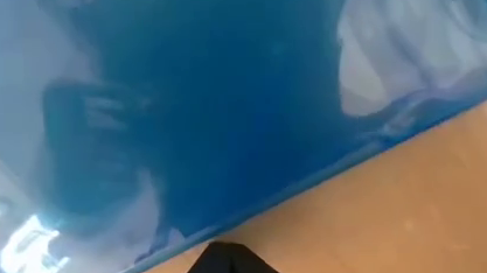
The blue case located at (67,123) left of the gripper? yes
